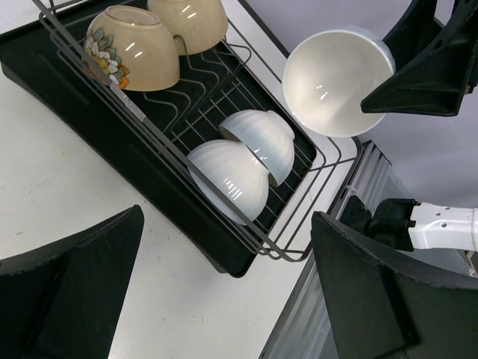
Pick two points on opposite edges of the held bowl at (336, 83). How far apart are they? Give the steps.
Physical span ≈ 11.3 cm
Opposite edges: (324, 134), (349, 27)
Apparent span = sqrt((349 - 324)^2 + (134 - 27)^2) = 110 px
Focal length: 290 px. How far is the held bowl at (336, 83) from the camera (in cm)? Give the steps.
Distance = focal length * physical span / apparent span = 290 * 11.3 / 110 = 29.8 cm
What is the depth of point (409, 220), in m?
0.47
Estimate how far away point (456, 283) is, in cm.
6.0
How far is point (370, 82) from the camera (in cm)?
28.8
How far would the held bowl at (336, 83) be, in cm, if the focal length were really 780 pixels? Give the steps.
Distance = focal length * physical span / apparent span = 780 * 11.3 / 110 = 80.1 cm
